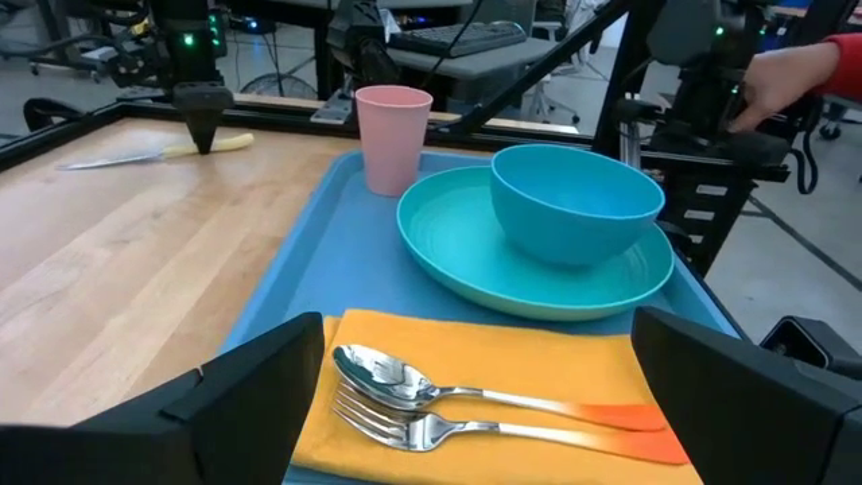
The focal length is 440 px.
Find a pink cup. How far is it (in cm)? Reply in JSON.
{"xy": [393, 107], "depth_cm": 44.0}
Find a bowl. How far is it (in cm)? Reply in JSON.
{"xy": [585, 197], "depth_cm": 45.3}
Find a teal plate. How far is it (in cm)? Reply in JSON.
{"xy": [450, 229], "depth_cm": 44.5}
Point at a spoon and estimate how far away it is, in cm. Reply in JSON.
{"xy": [393, 383], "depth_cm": 26.5}
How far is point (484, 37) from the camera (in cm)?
104.4
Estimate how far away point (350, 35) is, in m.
0.587
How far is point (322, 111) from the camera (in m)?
0.694
